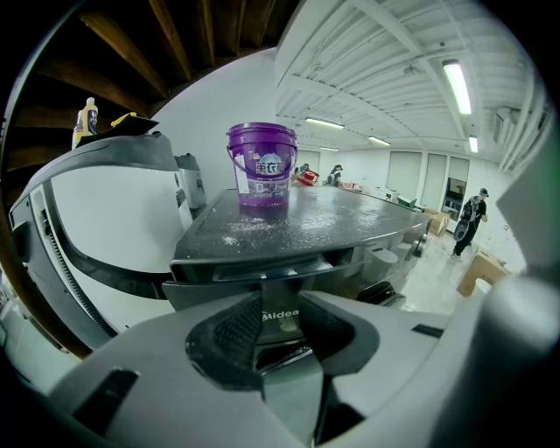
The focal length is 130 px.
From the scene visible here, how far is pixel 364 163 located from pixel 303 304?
670.2 centimetres

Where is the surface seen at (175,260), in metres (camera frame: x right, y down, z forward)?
(-0.109, 0.037, 0.116)

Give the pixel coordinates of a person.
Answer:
[474,223]

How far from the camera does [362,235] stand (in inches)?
6.54

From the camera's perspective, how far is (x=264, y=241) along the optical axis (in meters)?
0.15

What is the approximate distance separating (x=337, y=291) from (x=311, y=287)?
0.106ft

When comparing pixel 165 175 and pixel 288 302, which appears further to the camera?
pixel 165 175

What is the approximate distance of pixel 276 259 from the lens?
132 millimetres

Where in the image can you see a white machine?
(95,219)

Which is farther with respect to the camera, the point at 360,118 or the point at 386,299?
the point at 360,118

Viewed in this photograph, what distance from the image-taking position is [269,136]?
238 millimetres

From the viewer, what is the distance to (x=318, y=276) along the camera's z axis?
0.363 ft

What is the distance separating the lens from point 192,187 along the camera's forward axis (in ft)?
3.07

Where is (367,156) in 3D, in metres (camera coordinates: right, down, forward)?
(3.816, -3.000, 4.722)

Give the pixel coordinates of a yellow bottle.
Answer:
(87, 118)

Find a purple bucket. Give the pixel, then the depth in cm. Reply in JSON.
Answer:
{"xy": [260, 166], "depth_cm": 26.4}

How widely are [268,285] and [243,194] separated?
0.25 metres

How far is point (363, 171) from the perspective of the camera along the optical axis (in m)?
5.02

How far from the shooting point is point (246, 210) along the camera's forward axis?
272 millimetres

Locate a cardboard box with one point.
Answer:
(482, 271)

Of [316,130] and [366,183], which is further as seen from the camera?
[366,183]

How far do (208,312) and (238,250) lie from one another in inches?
3.09
